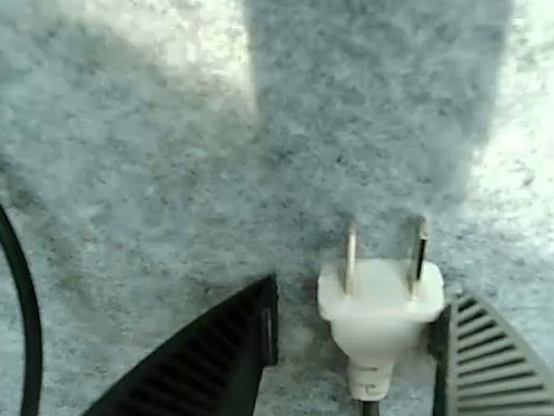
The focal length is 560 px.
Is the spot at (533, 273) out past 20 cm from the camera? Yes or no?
No
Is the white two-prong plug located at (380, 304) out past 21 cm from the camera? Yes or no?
No
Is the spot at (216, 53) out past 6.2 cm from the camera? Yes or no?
Yes
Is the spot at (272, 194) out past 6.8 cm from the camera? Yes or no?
Yes
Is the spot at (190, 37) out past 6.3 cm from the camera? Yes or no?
Yes
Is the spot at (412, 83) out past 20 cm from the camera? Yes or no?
No
